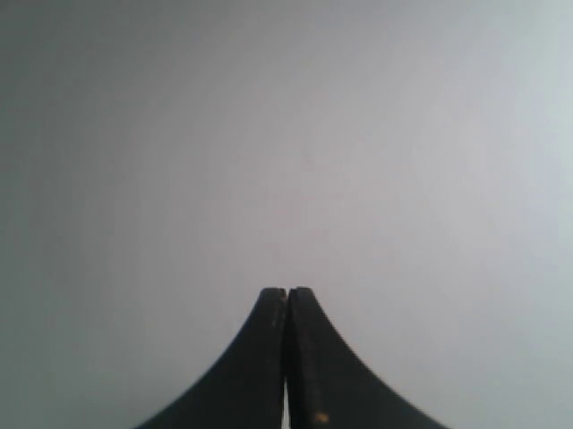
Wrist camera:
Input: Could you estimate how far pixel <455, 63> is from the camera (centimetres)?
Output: Approximately 40.3 cm
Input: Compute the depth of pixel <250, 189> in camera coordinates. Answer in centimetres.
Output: Approximately 37.1 cm
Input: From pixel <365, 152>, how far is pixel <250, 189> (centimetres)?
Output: Approximately 10.4 cm
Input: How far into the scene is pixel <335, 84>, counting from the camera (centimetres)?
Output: Approximately 39.6 cm
